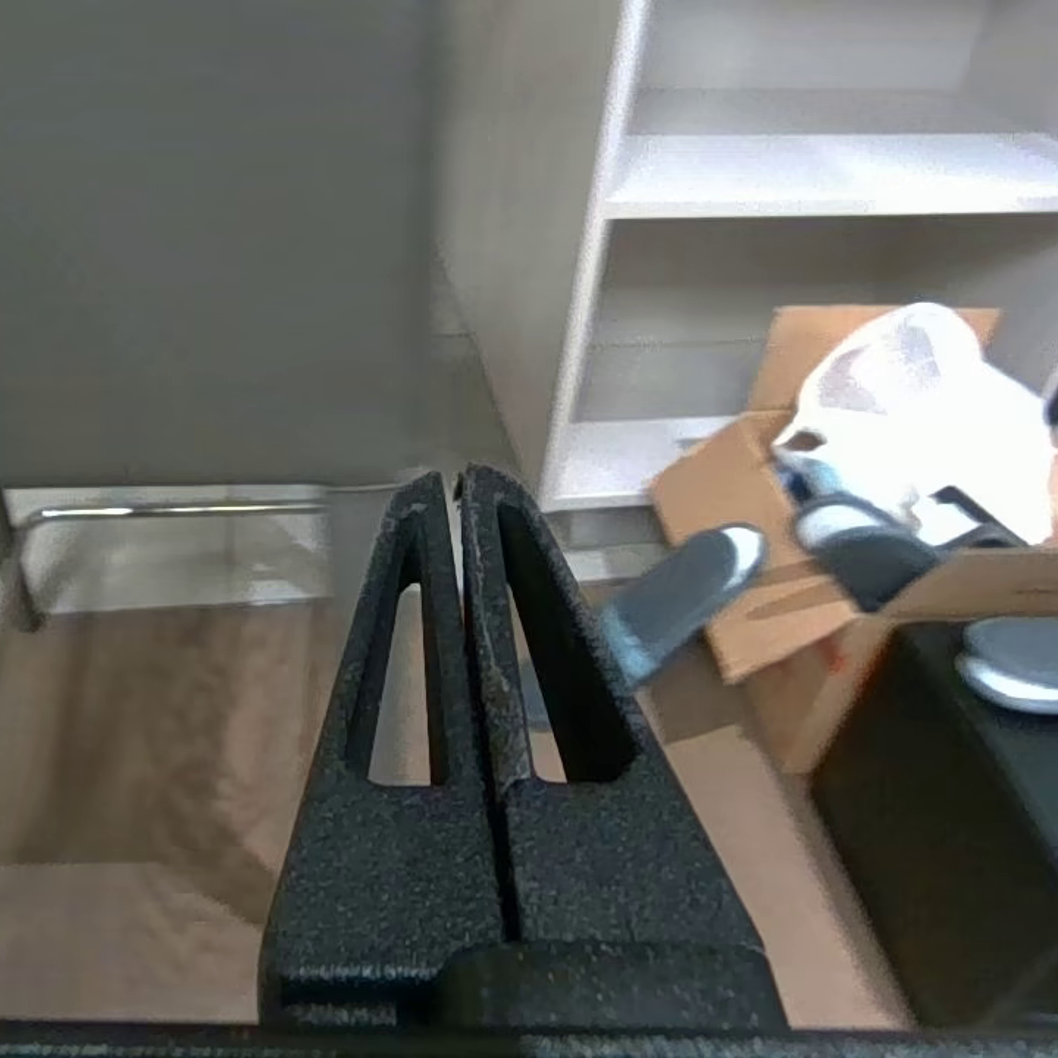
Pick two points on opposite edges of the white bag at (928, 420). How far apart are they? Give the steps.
True size ≈ 23.6 cm
Endpoints: (816, 368), (1049, 476)
Size in the image = sqrt((1049 - 816)^2 + (476 - 368)^2) = 257 px
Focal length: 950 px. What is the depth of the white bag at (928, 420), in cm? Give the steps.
Distance = focal length * true size / size in the image = 950 * 23.6 / 257 = 87.2 cm
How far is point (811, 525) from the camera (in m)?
0.78
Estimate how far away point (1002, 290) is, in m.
1.11
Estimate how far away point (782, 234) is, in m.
1.28
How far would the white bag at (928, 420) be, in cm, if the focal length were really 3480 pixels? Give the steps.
Distance = focal length * true size / size in the image = 3480 * 23.6 / 257 = 319.6 cm
